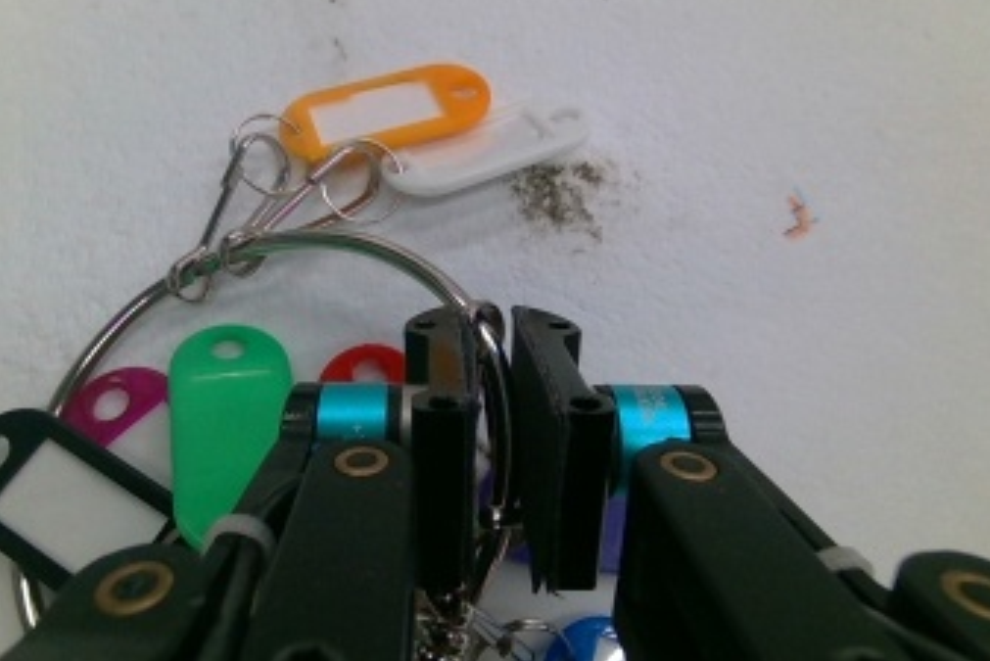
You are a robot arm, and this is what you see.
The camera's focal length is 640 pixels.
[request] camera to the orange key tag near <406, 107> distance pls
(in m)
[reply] 0.136 m.
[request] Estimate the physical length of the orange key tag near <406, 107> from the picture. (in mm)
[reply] 47 mm.
